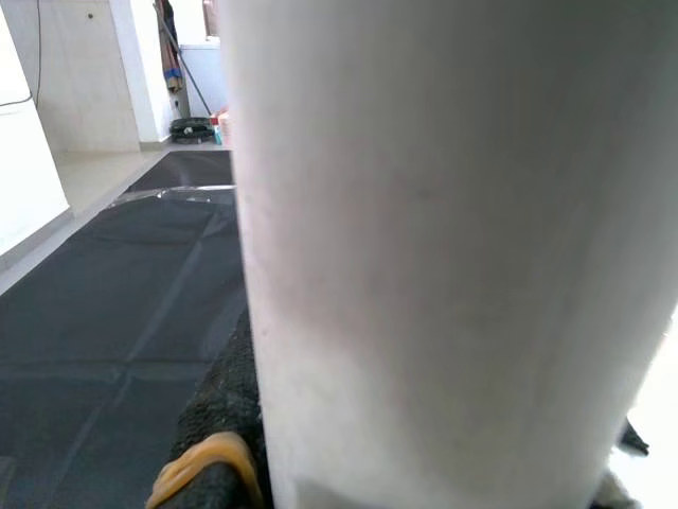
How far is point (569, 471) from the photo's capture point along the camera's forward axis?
2.40 inches

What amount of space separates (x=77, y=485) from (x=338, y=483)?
242mm

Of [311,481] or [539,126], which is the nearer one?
[539,126]

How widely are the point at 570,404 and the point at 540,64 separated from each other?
42 mm

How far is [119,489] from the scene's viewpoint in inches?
9.11

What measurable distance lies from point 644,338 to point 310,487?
0.05 meters

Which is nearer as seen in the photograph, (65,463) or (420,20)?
(420,20)

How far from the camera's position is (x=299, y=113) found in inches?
1.84

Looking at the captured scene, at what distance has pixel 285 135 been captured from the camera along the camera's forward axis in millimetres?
48

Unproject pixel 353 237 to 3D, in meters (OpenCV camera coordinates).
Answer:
(0.001, -0.001, 0.049)

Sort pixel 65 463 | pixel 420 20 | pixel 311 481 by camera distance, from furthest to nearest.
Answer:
pixel 65 463 > pixel 311 481 > pixel 420 20

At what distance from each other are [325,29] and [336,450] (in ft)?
0.17

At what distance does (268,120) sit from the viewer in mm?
49

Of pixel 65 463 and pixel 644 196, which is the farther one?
pixel 65 463

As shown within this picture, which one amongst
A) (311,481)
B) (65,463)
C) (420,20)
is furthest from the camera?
(65,463)

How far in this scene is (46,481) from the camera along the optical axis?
0.773 feet

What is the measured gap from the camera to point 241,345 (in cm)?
7.3

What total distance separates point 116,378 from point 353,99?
321mm

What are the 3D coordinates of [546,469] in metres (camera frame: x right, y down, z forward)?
(0.028, 0.031, 0.060)

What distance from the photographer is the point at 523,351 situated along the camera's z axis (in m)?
0.05

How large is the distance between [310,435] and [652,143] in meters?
0.05

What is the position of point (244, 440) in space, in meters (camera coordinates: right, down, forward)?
(-0.015, 0.029, 0.065)

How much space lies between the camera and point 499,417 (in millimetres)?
55
